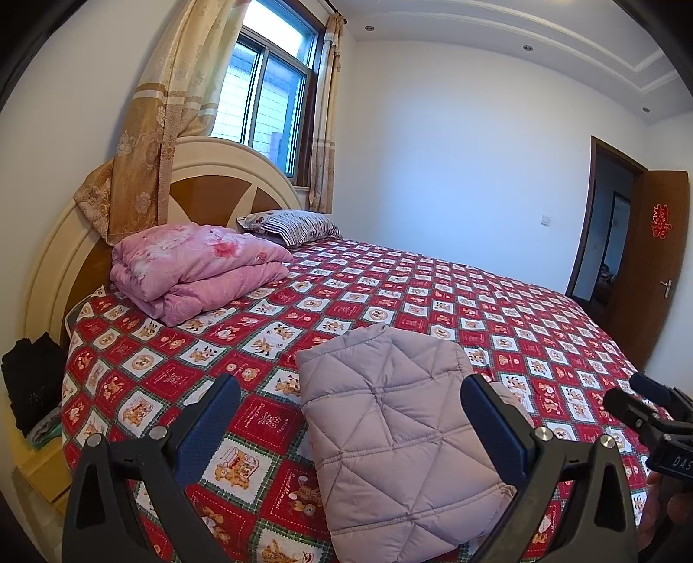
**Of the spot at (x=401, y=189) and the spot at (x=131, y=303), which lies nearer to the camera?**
the spot at (x=131, y=303)

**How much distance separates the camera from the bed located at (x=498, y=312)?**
0.88 m

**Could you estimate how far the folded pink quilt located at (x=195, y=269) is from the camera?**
0.58 m

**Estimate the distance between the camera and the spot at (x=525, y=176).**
1.73 m

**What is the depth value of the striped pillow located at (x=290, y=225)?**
1.24 m

